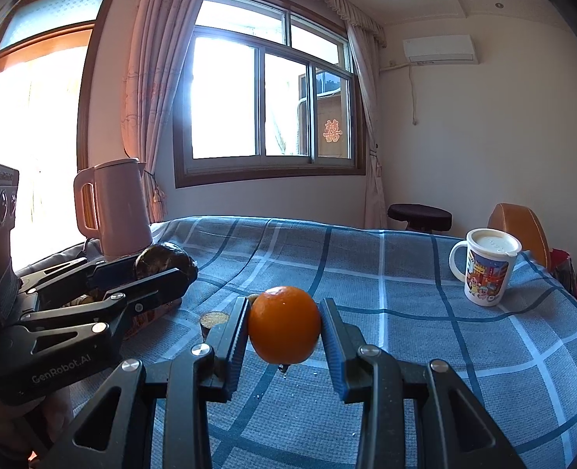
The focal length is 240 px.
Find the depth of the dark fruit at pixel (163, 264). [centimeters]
14.1cm
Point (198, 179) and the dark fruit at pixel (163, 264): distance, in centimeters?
125.7cm
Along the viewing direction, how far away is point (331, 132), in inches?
83.1in
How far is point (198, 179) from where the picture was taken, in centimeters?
127.4cm
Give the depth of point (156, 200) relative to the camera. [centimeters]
104.0cm
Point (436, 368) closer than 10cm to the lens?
Yes
